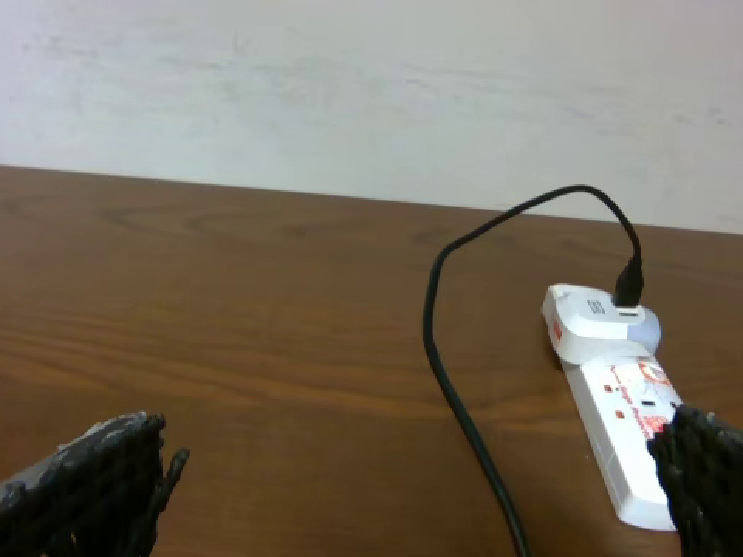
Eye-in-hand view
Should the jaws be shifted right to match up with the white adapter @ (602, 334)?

yes

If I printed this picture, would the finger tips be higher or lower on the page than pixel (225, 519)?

higher

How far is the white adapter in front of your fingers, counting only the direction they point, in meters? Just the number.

0.213

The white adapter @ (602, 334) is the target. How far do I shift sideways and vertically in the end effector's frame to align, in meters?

right: 0.131 / down: 0.100

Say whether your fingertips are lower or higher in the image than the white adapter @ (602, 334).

lower

